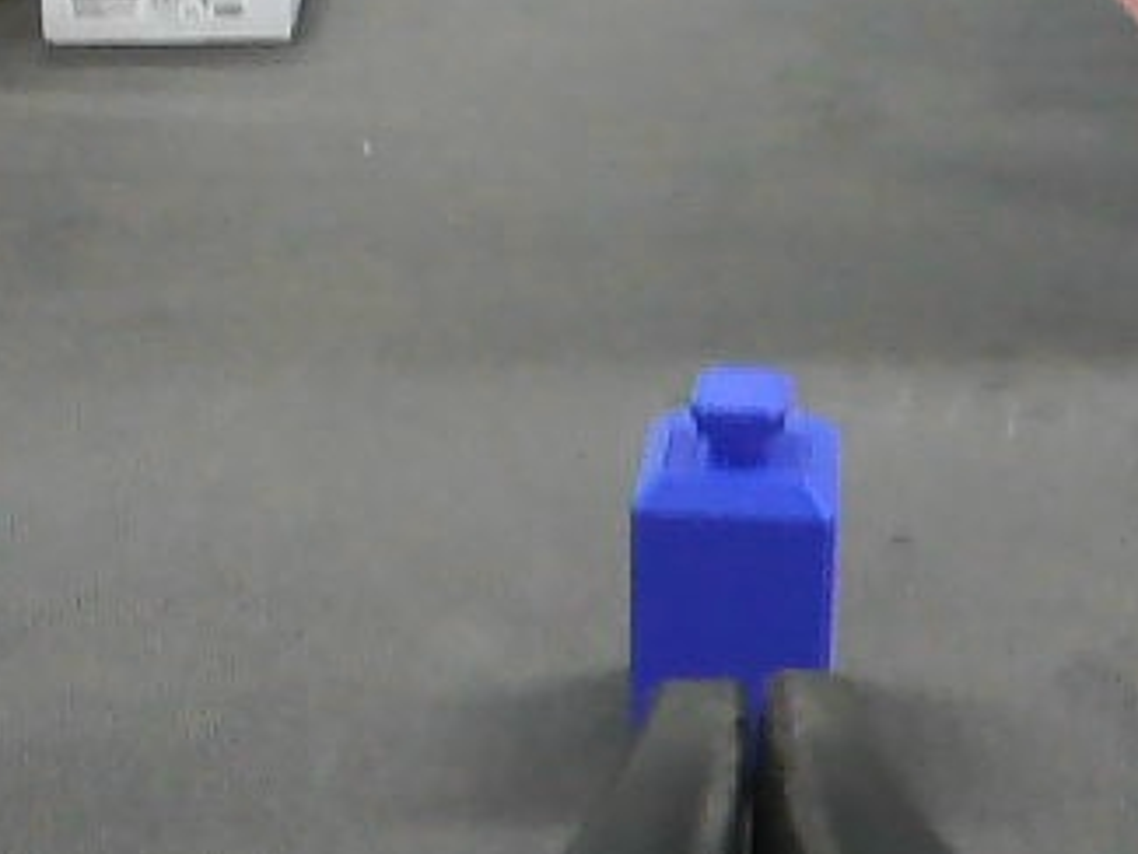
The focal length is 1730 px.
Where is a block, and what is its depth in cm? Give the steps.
Position in the image: (737, 540)
Edge pixels: (632, 542), (838, 542)
Span in pixels = 838 − 632 = 206 px
Real span ≈ 4.6 cm
Distance = focal length × real span / span in pixels = 1730 × 4.6 / 206 = 38.6 cm
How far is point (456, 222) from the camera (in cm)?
77.1
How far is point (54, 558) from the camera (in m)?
0.50
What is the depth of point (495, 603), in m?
0.48
